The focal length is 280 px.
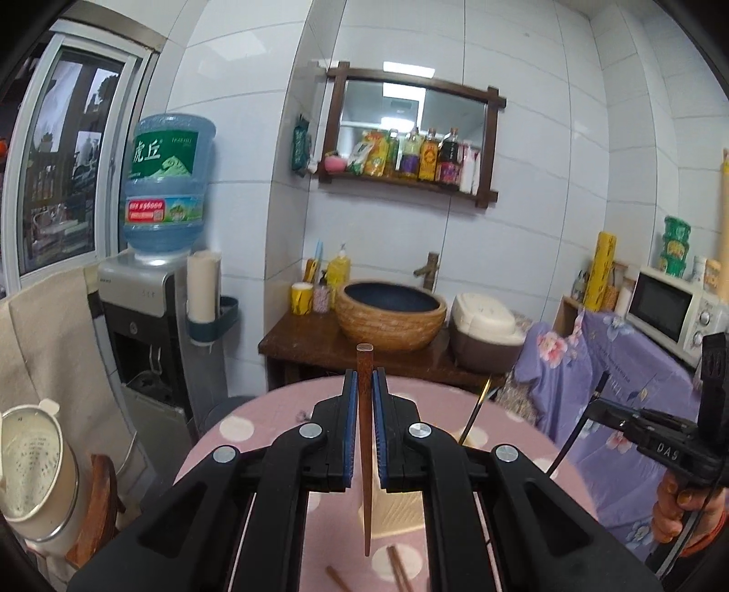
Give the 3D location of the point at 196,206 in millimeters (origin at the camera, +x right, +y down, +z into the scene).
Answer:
(-461, -270, 630)

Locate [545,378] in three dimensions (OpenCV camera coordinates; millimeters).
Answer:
(574, 232, 735)

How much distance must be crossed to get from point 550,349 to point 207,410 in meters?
1.16

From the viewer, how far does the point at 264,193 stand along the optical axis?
2.368 ft

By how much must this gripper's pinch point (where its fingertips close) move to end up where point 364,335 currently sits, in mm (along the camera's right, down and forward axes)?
(-3, 55, 702)

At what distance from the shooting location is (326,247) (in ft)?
3.80

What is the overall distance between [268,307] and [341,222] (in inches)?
18.94

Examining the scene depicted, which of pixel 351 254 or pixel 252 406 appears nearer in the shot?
pixel 252 406

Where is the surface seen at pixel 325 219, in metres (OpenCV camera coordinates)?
(-0.164, -0.360, 1.122)

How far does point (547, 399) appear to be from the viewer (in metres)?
0.72

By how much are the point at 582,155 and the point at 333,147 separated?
3.968 feet

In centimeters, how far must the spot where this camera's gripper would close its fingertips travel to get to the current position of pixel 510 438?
57.9

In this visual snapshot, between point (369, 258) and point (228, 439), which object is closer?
point (228, 439)

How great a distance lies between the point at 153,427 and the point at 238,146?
3.141 ft

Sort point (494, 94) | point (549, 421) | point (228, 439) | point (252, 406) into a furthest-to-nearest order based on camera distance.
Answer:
point (494, 94) → point (549, 421) → point (252, 406) → point (228, 439)

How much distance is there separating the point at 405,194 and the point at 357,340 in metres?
0.63

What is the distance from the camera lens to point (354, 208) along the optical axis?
1102 millimetres

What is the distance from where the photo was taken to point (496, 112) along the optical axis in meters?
0.88

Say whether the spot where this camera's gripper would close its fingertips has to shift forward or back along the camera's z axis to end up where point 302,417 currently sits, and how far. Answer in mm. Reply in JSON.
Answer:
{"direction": "forward", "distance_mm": 407}

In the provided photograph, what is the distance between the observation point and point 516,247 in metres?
1.10

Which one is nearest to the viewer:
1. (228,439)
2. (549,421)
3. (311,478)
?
(311,478)

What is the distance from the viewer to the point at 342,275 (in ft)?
3.68

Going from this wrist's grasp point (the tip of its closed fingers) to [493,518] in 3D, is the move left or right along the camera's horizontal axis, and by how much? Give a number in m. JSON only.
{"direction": "right", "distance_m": 0.031}

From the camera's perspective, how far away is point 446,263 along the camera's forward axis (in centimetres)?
115.1

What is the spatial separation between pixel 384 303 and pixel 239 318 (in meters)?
0.54

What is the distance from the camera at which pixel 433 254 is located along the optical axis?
3.460 feet
